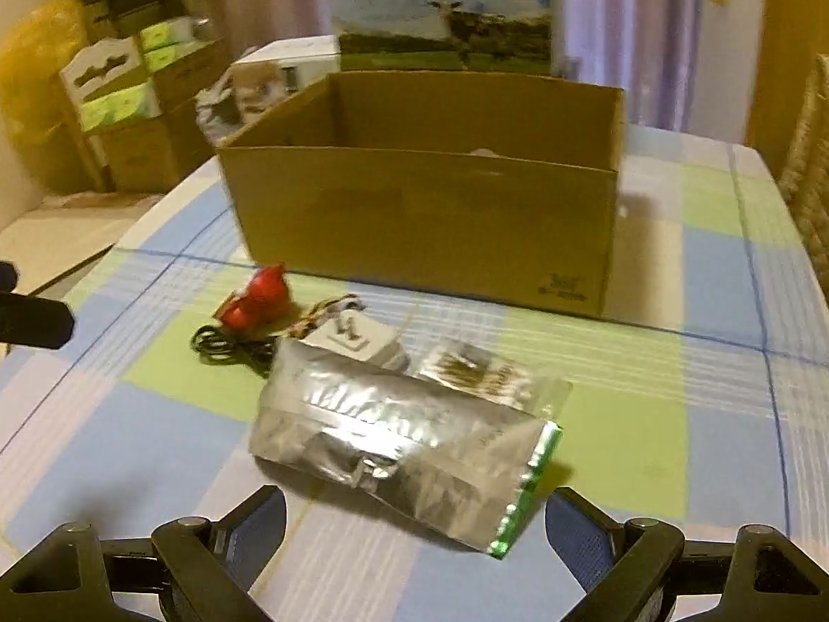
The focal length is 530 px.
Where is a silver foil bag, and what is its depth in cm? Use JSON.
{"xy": [458, 462], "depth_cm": 28.3}
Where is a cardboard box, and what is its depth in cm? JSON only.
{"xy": [426, 180], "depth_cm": 36.7}
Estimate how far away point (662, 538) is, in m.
0.085
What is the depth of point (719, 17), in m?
0.770
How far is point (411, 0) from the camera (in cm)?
50.4
